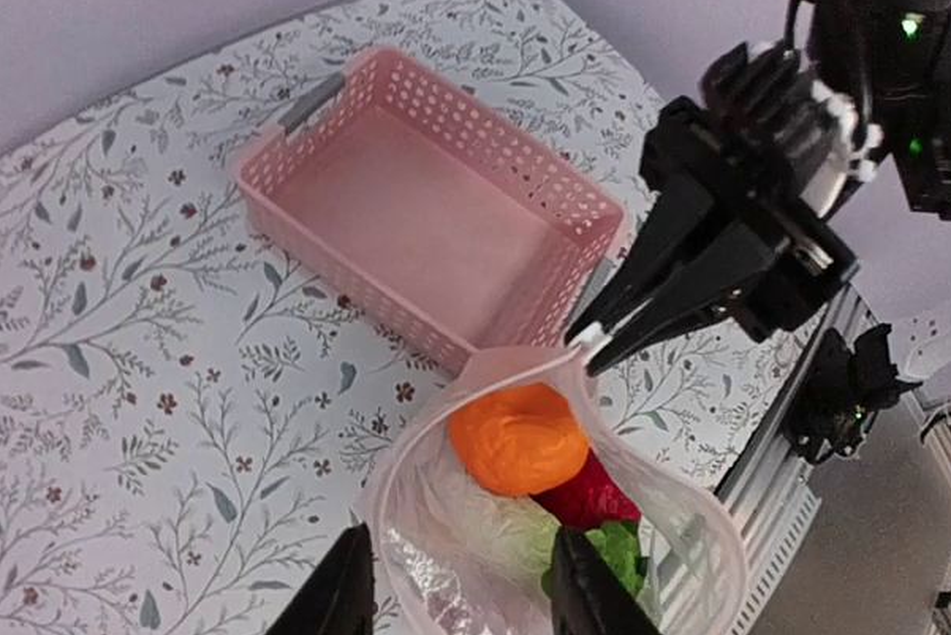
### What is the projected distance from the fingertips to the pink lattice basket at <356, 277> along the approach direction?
29.4 cm

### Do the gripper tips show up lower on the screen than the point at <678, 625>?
no

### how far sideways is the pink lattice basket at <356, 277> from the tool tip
7.9 cm left

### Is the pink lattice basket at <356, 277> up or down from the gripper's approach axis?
down

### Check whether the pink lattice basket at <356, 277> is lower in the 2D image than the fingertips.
no

